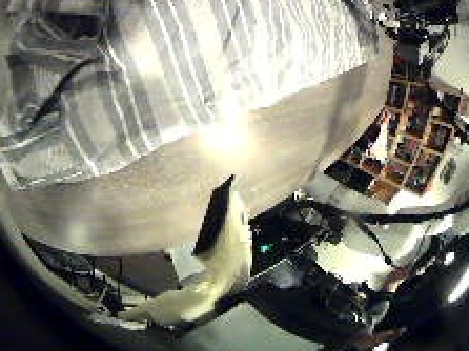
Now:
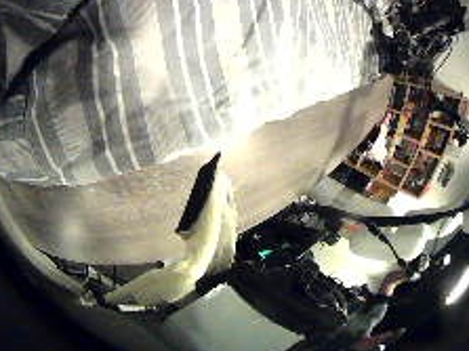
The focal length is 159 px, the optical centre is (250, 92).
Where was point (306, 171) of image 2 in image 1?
[299, 165]
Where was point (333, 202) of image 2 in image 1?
[330, 200]
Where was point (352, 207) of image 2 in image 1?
[347, 201]
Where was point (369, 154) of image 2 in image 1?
[370, 153]
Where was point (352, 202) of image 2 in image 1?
[348, 200]
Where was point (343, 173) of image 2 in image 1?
[344, 172]
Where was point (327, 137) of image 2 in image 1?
[318, 135]
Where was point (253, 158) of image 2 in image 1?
[248, 152]
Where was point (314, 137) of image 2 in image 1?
[305, 134]
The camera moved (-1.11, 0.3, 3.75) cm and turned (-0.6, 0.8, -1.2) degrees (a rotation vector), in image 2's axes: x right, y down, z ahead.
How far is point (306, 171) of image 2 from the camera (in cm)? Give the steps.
Match in image 1: (299, 165)
Lens distortion: too large to triangulate
Estimated depth ≈ 28.6 cm
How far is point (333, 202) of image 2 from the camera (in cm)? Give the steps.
Match in image 1: (330, 200)
Lens distortion: too large to triangulate
Estimated depth ≈ 37.6 cm
